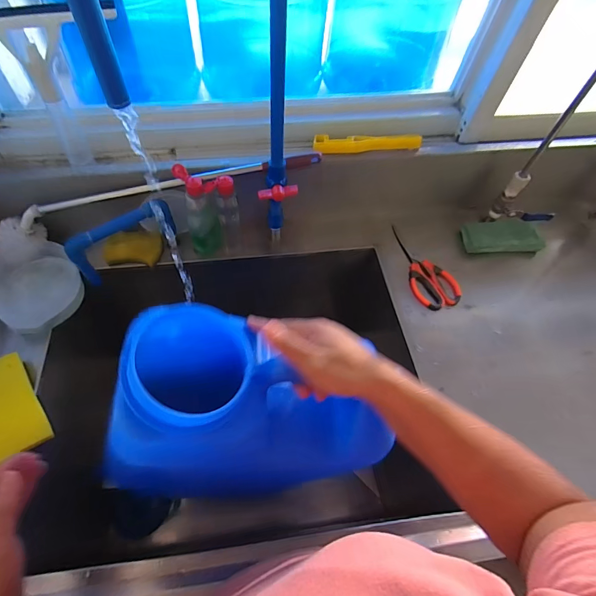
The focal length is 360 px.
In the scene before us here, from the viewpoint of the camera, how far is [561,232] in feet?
2.91

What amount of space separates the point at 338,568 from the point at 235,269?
2.313 ft

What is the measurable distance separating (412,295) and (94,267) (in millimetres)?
590

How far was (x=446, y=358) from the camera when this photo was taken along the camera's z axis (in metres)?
0.63

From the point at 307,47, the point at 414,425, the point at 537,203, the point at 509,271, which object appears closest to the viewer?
the point at 414,425

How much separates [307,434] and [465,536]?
0.24m

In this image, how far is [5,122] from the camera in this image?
23.79 inches

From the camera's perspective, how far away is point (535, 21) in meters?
0.55

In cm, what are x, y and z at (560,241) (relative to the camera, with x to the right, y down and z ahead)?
(61.8, -13.6, 89.1)

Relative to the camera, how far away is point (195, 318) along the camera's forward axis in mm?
378

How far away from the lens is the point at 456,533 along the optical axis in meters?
0.47

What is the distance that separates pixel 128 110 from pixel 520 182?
68.4cm

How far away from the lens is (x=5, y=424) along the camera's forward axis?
478 millimetres

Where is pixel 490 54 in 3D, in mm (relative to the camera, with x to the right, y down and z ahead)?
(325, -416, 625)

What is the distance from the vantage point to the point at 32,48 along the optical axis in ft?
1.60

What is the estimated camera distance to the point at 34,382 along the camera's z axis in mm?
539

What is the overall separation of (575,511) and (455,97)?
2.351ft

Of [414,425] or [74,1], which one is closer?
[74,1]

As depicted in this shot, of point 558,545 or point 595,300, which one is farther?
point 595,300

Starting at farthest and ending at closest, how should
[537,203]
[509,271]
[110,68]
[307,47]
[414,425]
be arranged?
[537,203], [509,271], [307,47], [414,425], [110,68]

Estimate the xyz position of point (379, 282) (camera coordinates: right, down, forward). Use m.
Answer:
(0.156, -0.032, 0.714)

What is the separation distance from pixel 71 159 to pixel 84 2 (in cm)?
43.8
